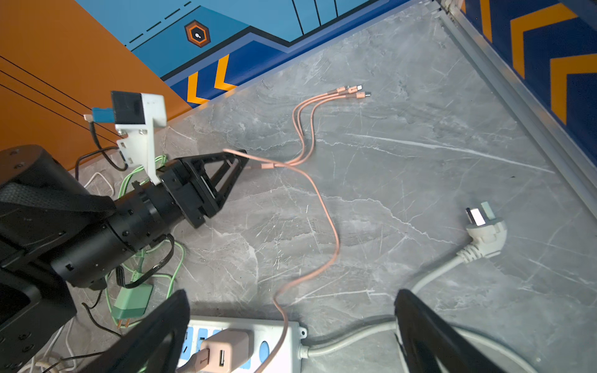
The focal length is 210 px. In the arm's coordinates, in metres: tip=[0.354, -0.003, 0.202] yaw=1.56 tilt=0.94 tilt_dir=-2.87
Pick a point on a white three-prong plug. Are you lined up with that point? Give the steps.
White three-prong plug: pixel (485, 229)
Going straight down, the gripper lands at: (349, 290)
Error right in the image ≈ 0.143 m
Error up in the image ≈ 0.055 m
Image right, in the arm's axes = (cos(yaw), sin(yaw)) = (cos(1.56), sin(1.56)) = (0.011, 1.000)
Image up, in the arm's axes = (-sin(yaw), cos(yaw)) = (-1.000, 0.011)
Move = error right · image right + error up · image up = 0.143 · (0.011, 1.000) + 0.055 · (-1.000, 0.011) = (-0.053, 0.144) m
Target = tip + move = (0.354, -0.003) + (-0.053, 0.144) = (0.301, 0.141) m
Length of the move = √((-0.053)² + 0.144²) = 0.153 m
Lined up (within 0.02 m)? 0.153 ≥ 0.02, so no
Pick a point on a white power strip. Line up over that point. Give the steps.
White power strip: pixel (280, 336)
Going straight down, the gripper lands at: (349, 290)
Error right in the image ≈ -0.079 m
Error up in the image ≈ -0.046 m
Image right, in the arm's axes = (cos(yaw), sin(yaw)) = (cos(1.56), sin(1.56)) = (0.011, 1.000)
Image up, in the arm's axes = (-sin(yaw), cos(yaw)) = (-1.000, 0.011)
Move = error right · image right + error up · image up = -0.079 · (0.011, 1.000) + (-0.046) · (-1.000, 0.011) = (0.045, -0.080) m
Target = tip + move = (0.354, -0.003) + (0.045, -0.080) = (0.399, -0.083) m
Length of the move = √(0.045² + (-0.080)²) = 0.092 m
Lined up before moving (within 0.02 m)? 0.092 ≥ 0.02, so no
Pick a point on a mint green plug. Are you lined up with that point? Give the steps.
Mint green plug: pixel (132, 303)
Going straight down, the gripper lands at: (349, 290)
Error right in the image ≈ -0.339 m
Error up in the image ≈ -0.024 m
Image right, in the arm's axes = (cos(yaw), sin(yaw)) = (cos(1.56), sin(1.56)) = (0.011, 1.000)
Image up, in the arm's axes = (-sin(yaw), cos(yaw)) = (-1.000, 0.011)
Move = error right · image right + error up · image up = -0.339 · (0.011, 1.000) + (-0.024) · (-1.000, 0.011) = (0.020, -0.339) m
Target = tip + move = (0.354, -0.003) + (0.020, -0.339) = (0.374, -0.342) m
Length of the move = √(0.020² + (-0.339)²) = 0.340 m
Lined up (within 0.02 m)? 0.340 ≥ 0.02, so no
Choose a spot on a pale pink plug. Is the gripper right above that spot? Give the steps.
Pale pink plug: pixel (226, 350)
Going straight down, the gripper lands at: (349, 290)
Error right in the image ≈ -0.117 m
Error up in the image ≈ -0.052 m
Image right, in the arm's axes = (cos(yaw), sin(yaw)) = (cos(1.56), sin(1.56)) = (0.011, 1.000)
Image up, in the arm's axes = (-sin(yaw), cos(yaw)) = (-1.000, 0.011)
Move = error right · image right + error up · image up = -0.117 · (0.011, 1.000) + (-0.052) · (-1.000, 0.011) = (0.051, -0.118) m
Target = tip + move = (0.354, -0.003) + (0.051, -0.118) = (0.405, -0.121) m
Length of the move = √(0.051² + (-0.118)²) = 0.129 m
Lined up (within 0.02 m)? 0.129 ≥ 0.02, so no
